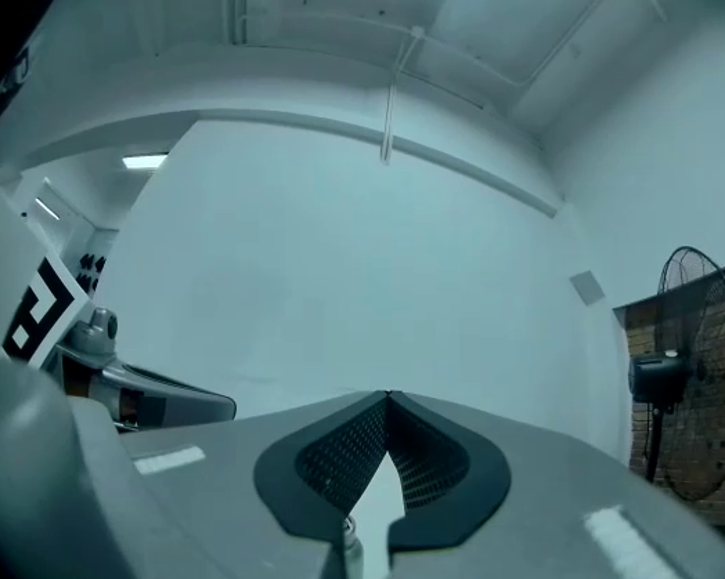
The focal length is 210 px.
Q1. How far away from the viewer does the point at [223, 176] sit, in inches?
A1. Depth: 27.8 inches.

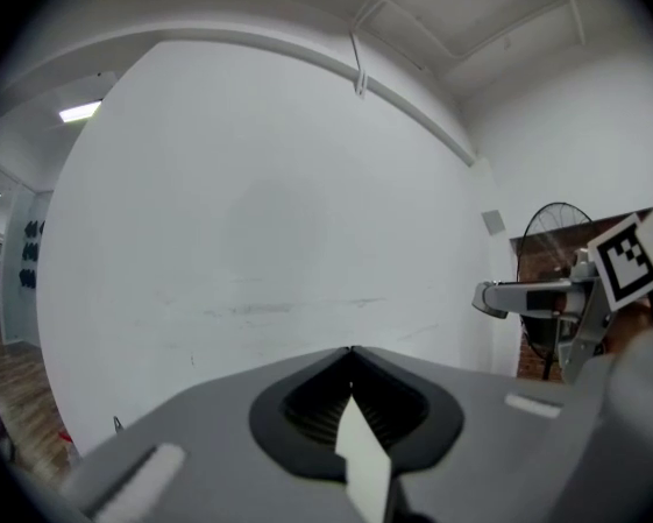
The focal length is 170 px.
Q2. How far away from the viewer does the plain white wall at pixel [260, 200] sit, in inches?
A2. Depth: 16.6 inches.

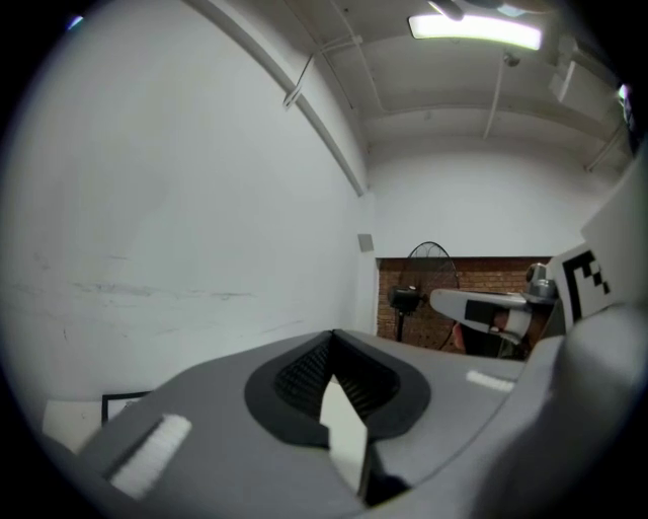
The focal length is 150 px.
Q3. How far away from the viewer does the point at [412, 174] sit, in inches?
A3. Depth: 59.8 inches.

